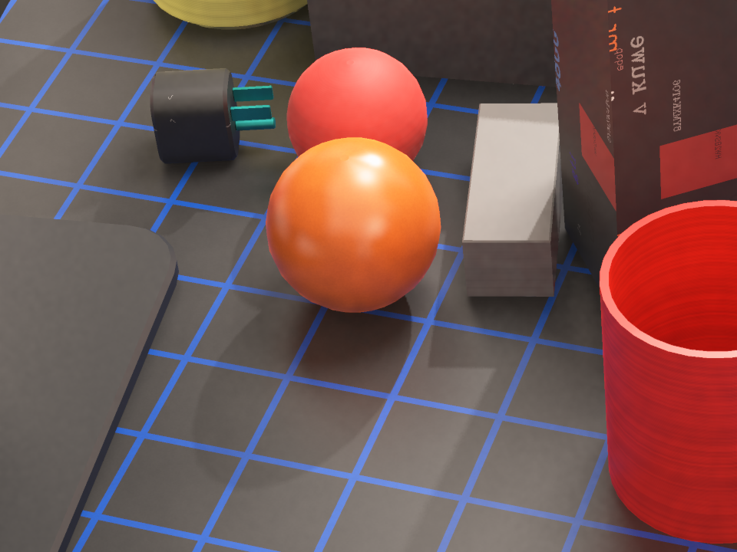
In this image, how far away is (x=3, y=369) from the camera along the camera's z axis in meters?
0.989

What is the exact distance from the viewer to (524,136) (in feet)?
3.384

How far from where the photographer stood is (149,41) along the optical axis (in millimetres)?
1151

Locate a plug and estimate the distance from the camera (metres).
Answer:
(204, 114), 1.061 metres

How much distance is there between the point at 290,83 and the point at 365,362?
0.582 feet

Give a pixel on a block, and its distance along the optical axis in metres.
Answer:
(513, 202), 1.003 metres

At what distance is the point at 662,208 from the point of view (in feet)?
3.134

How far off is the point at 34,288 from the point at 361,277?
0.138m

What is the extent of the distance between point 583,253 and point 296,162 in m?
0.119

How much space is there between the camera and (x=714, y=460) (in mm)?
876

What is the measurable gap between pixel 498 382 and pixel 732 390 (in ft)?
0.455

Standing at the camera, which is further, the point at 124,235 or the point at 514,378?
the point at 124,235

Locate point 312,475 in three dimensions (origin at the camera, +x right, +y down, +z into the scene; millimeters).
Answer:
(-20, 73, 946)

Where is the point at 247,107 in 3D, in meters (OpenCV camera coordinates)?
(-0.049, -0.069, 1.066)

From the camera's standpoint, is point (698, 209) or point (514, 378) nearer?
point (698, 209)

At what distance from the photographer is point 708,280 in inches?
36.30

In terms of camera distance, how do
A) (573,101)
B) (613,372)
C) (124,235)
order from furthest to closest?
(124,235) → (573,101) → (613,372)

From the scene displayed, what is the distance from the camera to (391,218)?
3.168 ft

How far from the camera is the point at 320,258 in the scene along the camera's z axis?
38.09 inches
